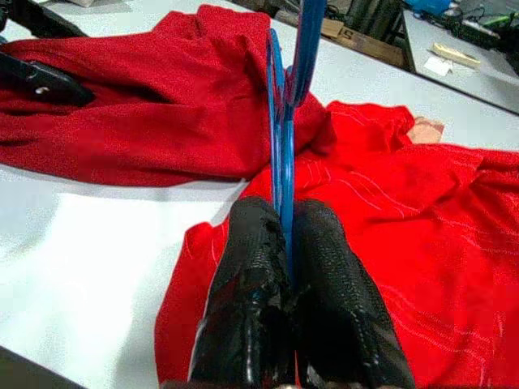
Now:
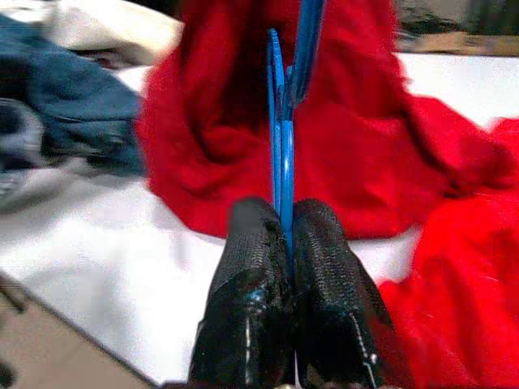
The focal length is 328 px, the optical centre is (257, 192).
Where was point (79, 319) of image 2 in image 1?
out of view
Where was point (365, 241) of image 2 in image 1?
[206, 186]
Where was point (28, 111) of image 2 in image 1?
out of view
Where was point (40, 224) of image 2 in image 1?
out of view
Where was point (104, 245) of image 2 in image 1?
out of view
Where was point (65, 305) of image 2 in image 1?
out of view
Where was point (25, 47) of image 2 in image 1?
out of view
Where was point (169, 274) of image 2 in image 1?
out of view
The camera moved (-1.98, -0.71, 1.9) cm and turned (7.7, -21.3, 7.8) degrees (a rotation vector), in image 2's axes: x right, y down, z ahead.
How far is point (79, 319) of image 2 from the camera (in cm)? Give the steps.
Same point in image 1: out of view, so can't triangulate
Depth ≈ 20.2 cm
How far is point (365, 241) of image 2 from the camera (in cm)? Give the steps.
Same point in image 1: (206, 186)
Lens distortion: small
Corrected for the turn = (206, 186) rotated by (-7.7, 21.3, -7.8) degrees = (332, 229)
Disparity in x = 332 - 365 = -33 px
Pixels from centre = 332 - 257 = 75 px
Depth = (focal length * move right - pixels from centre * move ahead) / disparity = (328 * (-1.98) - 75 * 1.9) / (-33) = (-649.44 - 142.5) / (-33) = -791.94 / (-33) = 24.0 cm
